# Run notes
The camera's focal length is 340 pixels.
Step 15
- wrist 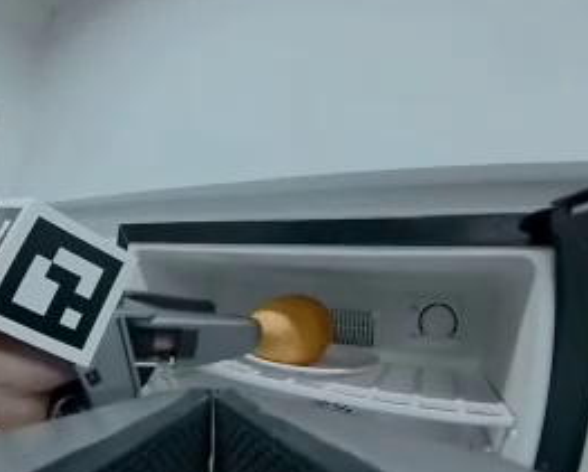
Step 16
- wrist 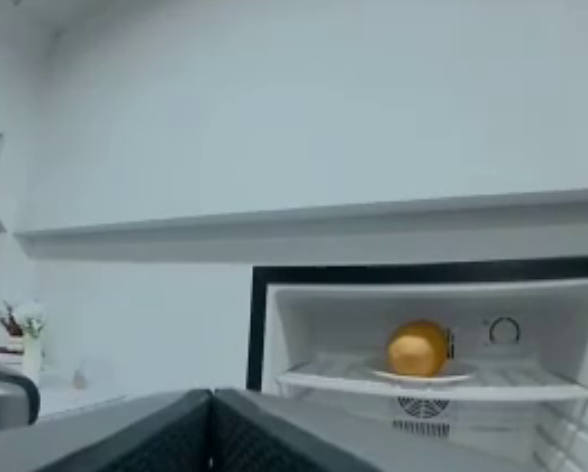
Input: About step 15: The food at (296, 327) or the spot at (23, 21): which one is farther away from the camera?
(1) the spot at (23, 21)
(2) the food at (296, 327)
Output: 1
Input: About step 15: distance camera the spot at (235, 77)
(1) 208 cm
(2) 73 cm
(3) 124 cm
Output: 3
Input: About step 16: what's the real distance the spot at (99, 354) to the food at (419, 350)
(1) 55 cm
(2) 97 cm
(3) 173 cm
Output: 3
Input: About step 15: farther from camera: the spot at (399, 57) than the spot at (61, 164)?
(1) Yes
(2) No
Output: 2
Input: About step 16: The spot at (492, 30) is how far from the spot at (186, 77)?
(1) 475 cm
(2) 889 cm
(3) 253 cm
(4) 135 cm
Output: 4
